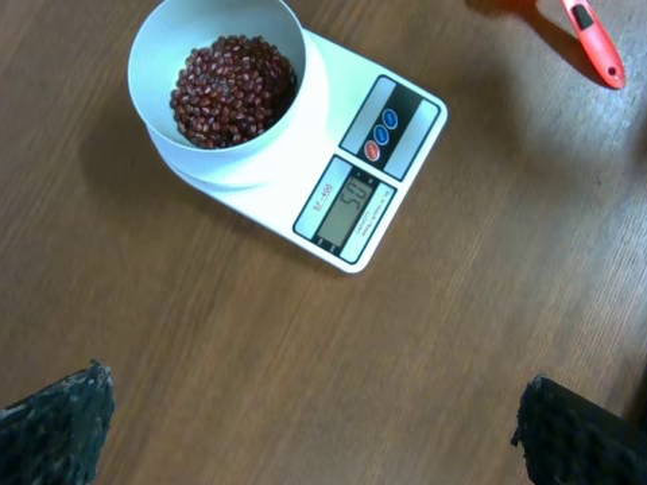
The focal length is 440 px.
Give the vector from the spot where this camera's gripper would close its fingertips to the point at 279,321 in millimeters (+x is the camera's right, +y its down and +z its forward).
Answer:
(-33, 28, 248)

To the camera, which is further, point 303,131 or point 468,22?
point 468,22

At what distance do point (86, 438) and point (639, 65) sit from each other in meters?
0.441

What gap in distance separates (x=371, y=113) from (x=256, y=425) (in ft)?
0.837

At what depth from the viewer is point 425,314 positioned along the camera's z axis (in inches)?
13.23

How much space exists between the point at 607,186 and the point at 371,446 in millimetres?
270

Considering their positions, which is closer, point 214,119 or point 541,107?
point 214,119

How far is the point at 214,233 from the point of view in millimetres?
357

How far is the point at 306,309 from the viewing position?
343 mm

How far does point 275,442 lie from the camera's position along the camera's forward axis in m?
0.331

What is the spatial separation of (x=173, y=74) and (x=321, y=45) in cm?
11.7

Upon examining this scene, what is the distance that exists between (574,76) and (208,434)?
408 millimetres

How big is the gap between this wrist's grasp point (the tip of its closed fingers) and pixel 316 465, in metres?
0.267

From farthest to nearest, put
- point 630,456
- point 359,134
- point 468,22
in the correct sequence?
1. point 468,22
2. point 359,134
3. point 630,456

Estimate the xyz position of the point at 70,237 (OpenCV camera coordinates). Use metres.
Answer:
(-0.213, -0.004, 0.366)

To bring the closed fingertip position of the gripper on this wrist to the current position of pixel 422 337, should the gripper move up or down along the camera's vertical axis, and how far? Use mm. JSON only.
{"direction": "down", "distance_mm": 39}

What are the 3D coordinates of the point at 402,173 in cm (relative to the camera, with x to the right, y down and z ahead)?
(6.1, -5.3, 33.7)

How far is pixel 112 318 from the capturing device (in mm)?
354

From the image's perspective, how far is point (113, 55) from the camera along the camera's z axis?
387 millimetres

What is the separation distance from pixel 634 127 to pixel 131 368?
0.443 meters

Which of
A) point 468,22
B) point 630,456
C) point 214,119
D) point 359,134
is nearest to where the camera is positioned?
point 630,456

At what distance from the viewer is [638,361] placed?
320mm

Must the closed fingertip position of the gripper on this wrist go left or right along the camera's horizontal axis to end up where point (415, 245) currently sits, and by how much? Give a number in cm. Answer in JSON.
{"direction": "right", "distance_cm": 7.3}

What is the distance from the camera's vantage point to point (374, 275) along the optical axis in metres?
0.343

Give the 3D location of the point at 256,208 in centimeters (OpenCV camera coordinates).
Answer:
(-5.0, -2.6, 33.2)

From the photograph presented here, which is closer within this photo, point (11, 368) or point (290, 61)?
point (290, 61)

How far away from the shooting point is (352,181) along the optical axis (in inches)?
13.17
